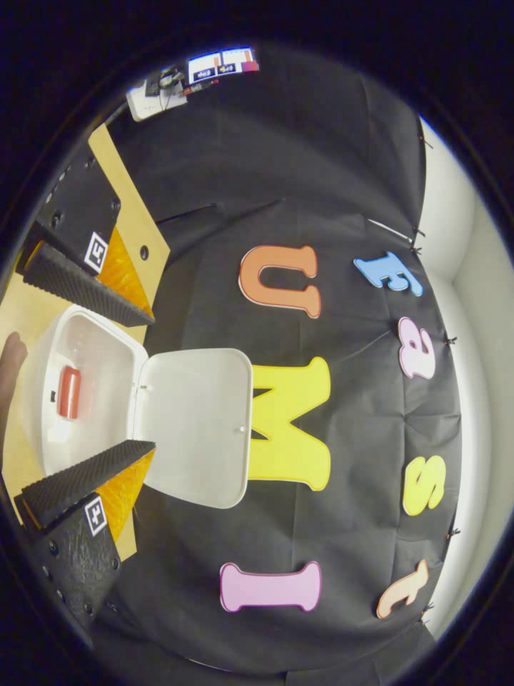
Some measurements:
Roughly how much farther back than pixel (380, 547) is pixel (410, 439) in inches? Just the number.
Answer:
6.0
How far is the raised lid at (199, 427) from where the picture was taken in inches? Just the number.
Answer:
9.8
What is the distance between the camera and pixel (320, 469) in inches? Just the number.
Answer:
19.1
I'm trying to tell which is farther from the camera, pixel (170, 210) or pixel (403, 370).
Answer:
pixel (170, 210)
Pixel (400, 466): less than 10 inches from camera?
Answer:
No
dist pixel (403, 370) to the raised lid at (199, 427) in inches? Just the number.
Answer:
28.2
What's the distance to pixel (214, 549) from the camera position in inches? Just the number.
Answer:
15.0
